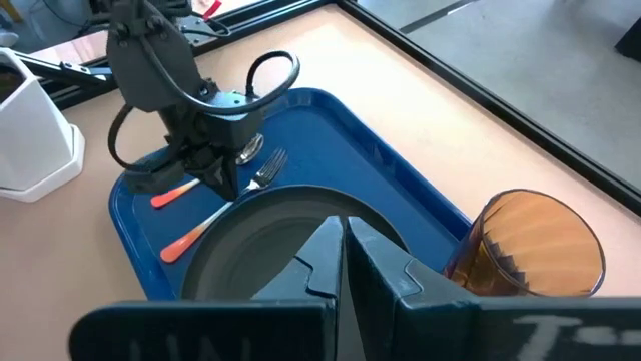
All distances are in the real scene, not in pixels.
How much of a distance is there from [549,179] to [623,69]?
8.034 feet

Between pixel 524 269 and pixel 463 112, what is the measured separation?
13.31 inches

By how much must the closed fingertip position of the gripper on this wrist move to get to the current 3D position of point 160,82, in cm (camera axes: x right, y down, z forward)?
(-13.5, -9.4, 14.3)

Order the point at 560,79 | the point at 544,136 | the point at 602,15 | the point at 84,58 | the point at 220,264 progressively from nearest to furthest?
the point at 220,264, the point at 544,136, the point at 84,58, the point at 560,79, the point at 602,15

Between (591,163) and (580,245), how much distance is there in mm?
320

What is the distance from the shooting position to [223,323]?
0.035 meters

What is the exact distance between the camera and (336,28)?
2.264 ft

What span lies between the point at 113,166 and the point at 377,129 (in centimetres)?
40.4

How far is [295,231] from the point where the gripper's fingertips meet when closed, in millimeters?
298

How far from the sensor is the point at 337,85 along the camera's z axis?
587mm

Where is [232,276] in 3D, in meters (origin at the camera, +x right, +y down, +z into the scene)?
(-0.099, 0.110, 0.372)

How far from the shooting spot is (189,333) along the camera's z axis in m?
0.035

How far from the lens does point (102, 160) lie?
19.03 inches

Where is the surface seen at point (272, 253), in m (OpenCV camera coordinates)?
(-0.056, 0.087, 0.391)

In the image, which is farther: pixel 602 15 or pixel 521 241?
pixel 602 15

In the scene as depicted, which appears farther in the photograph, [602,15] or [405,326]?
[602,15]

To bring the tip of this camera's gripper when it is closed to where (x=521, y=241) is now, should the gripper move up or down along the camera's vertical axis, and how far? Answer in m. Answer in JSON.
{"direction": "down", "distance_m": 0.035}

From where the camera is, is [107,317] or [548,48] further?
[548,48]

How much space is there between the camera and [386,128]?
0.528 m

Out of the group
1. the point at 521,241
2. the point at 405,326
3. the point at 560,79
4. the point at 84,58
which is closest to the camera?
the point at 405,326

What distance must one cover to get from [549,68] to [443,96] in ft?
6.923

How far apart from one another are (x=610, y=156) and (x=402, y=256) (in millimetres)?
2231

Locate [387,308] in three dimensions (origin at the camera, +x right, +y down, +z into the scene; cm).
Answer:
(1.3, 2.6, 6.5)

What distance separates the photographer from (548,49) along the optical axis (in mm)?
2253

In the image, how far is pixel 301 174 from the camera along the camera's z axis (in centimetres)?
47.4

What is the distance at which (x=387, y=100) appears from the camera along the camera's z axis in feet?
1.857

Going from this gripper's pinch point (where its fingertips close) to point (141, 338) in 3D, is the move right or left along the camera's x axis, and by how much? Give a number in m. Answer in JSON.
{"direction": "left", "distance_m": 0.030}
